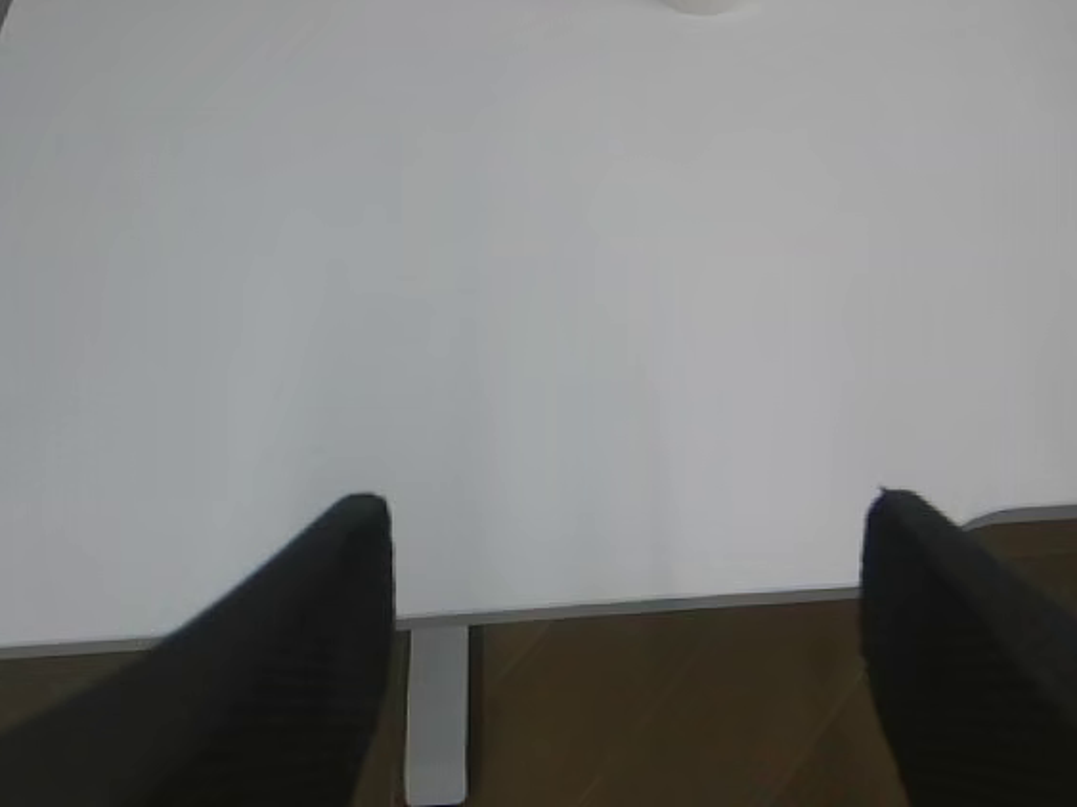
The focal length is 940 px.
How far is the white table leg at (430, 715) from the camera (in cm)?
101.7
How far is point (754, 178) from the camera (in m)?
0.441
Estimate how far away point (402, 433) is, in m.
0.380
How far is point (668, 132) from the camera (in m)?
0.457
